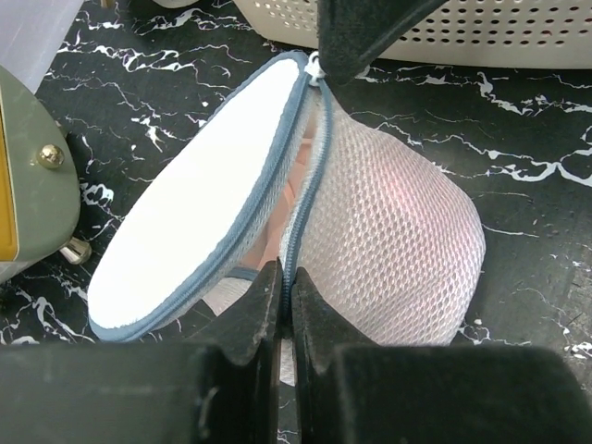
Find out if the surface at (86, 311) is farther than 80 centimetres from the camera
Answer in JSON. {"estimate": false}
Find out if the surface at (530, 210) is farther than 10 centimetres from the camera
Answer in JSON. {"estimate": true}
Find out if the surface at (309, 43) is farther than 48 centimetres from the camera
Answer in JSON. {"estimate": false}
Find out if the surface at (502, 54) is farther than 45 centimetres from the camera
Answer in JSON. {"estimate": false}
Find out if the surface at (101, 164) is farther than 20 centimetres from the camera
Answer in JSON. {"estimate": true}
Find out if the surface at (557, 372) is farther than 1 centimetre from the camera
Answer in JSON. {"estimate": true}
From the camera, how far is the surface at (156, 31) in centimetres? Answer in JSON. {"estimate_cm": 45.0}
